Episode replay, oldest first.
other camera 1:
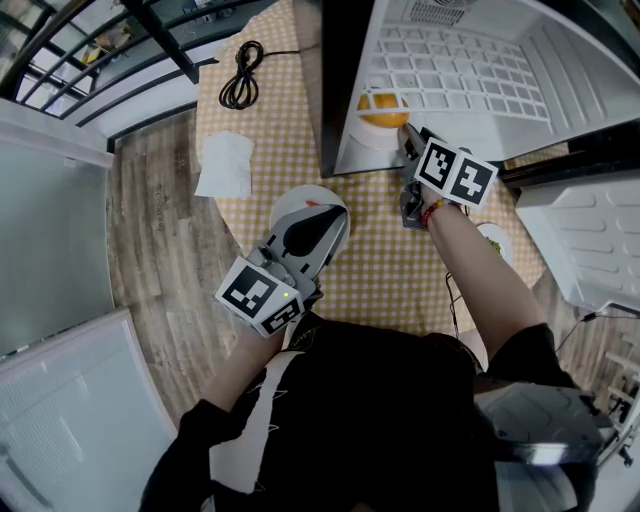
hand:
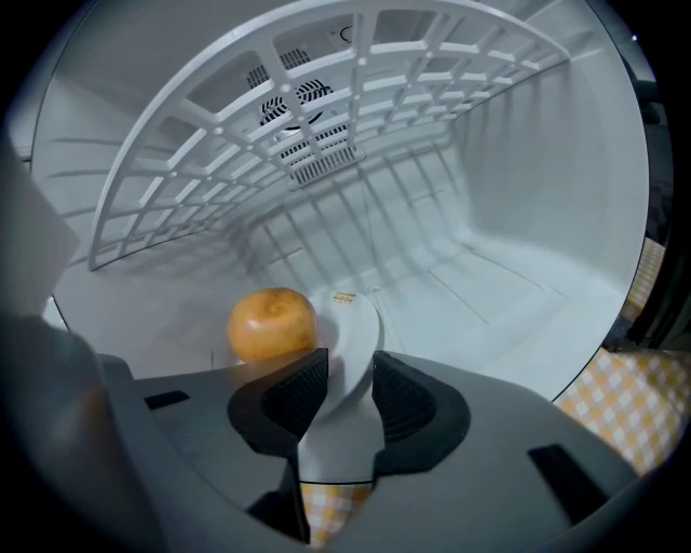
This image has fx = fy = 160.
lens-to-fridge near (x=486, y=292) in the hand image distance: 117 mm
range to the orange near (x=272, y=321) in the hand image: 108 mm
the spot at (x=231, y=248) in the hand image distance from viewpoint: 206 mm
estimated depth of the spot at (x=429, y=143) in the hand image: 168 mm
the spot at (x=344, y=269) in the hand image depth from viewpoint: 231 mm
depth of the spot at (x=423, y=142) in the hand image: 168 mm
